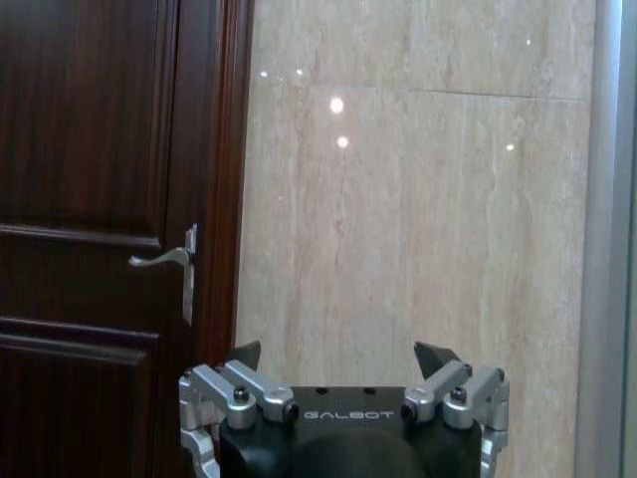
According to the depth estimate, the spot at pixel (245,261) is 19.9 inches from the camera.
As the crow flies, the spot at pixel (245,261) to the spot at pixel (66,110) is 18.8 inches.
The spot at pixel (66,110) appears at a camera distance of 25.4 inches.
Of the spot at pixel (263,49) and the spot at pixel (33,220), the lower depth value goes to the spot at pixel (263,49).
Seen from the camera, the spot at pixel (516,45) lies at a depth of 18.9 inches.
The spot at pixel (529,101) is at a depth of 18.8 inches.
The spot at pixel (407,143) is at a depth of 19.3 inches.
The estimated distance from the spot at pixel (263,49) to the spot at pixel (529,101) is 16.2 inches.
